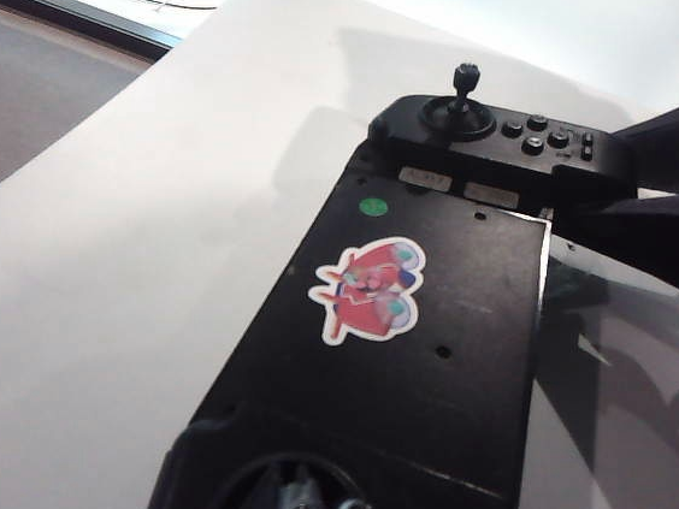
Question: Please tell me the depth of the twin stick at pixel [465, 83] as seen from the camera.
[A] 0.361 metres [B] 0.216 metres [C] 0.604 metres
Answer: B

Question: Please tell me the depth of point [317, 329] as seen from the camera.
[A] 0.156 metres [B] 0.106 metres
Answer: A

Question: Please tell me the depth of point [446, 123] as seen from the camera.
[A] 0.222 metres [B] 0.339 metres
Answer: A

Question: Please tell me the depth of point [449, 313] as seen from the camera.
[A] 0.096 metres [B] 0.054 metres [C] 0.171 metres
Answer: C

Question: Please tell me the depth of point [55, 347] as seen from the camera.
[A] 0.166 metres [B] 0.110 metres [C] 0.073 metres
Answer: A

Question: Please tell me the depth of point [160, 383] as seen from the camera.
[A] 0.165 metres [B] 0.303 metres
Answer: A

